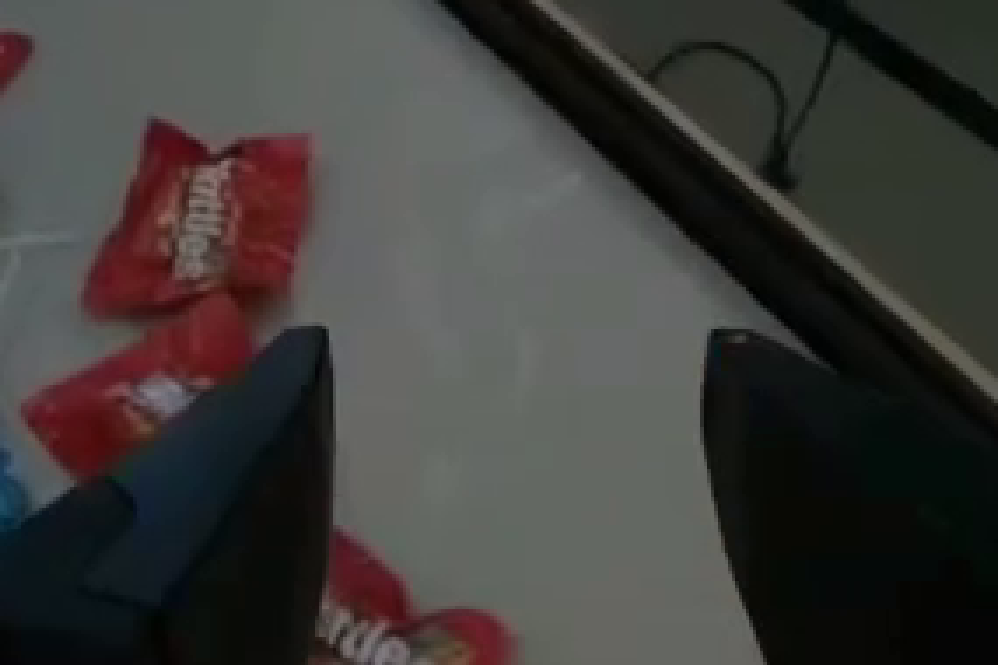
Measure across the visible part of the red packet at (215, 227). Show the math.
Real span ≈ 6.5 cm
Edges: (121, 216), (299, 237)
Span in the image = √((299 - 121)² + (237 - 216)²) = 179 px
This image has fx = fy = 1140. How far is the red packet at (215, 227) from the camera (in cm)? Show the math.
Depth = focal length × real span / span in the image = 1140 × 6.5 / 179 = 41.4 cm
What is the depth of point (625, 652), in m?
0.308
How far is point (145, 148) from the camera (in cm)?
42.9
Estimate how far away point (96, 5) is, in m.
0.517
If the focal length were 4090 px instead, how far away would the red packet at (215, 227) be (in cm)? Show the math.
Depth = focal length × real span / span in the image = 4090 × 6.5 / 179 = 148.5 cm
